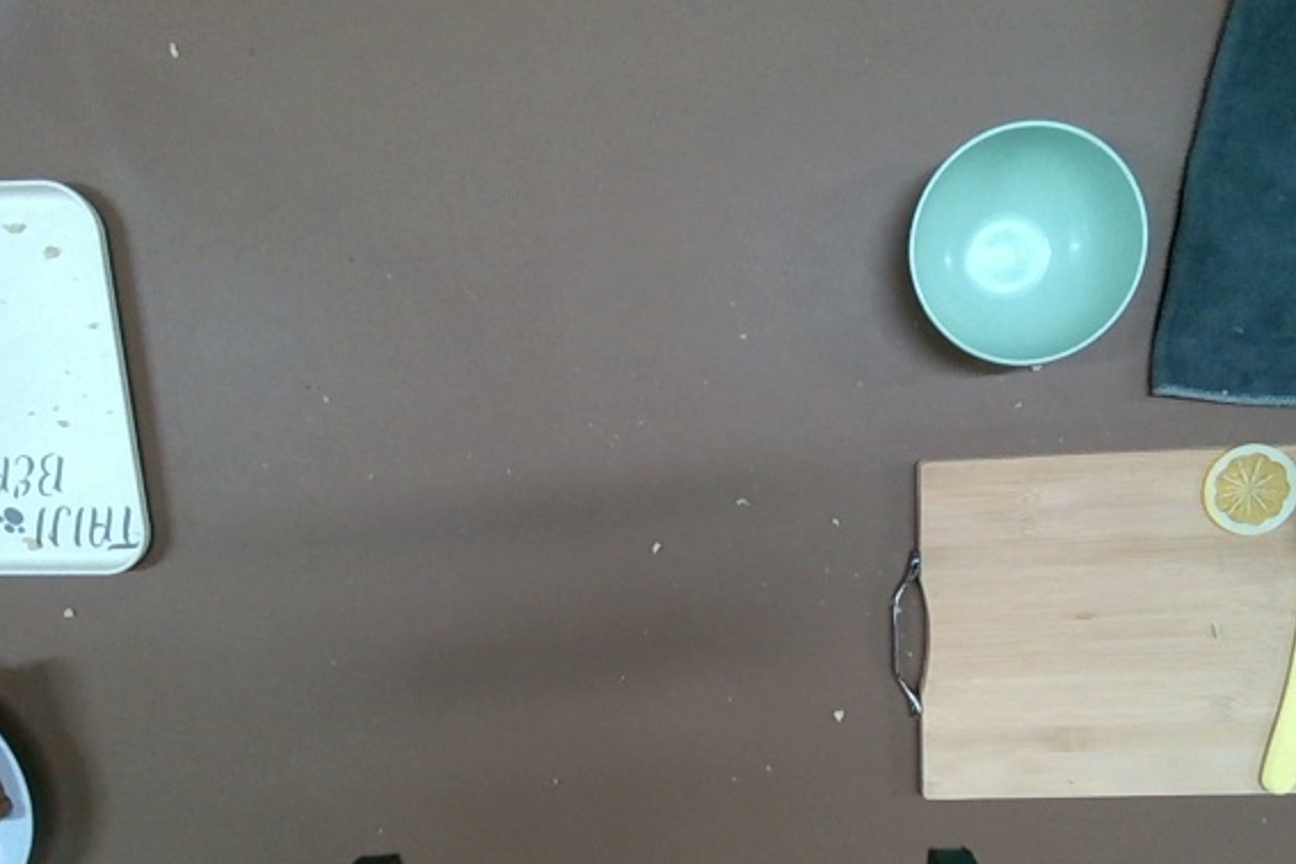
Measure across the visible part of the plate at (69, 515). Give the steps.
Real size ≈ 26.4 cm
Edge pixels: (69, 190), (69, 572)
Size in pixels = 572 - 190 = 382 px
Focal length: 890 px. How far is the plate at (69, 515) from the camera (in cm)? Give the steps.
Distance = focal length × real size / size in pixels = 890 × 26.4 / 382 = 61.5 cm
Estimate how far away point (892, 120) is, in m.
0.539
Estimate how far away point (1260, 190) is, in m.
0.528
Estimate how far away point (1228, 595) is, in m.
0.571
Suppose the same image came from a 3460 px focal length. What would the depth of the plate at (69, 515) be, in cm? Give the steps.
Distance = focal length × real size / size in pixels = 3460 × 26.4 / 382 = 239.1 cm
